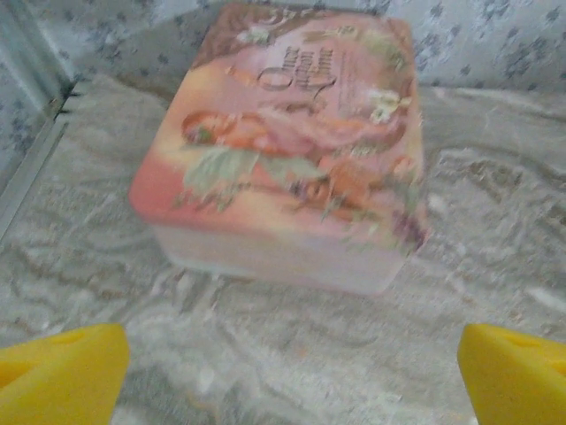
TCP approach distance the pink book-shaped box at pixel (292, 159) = 15 cm
